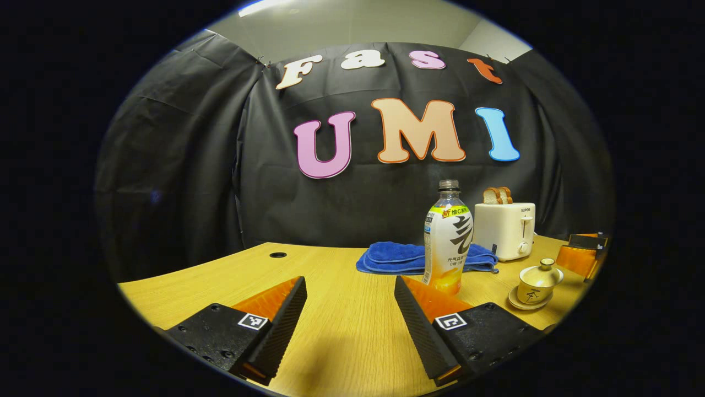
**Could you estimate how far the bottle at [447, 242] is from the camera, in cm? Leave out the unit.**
19.6

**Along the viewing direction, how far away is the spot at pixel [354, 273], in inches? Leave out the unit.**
14.2

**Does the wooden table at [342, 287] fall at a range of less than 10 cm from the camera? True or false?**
False

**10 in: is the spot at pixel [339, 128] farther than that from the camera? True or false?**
True

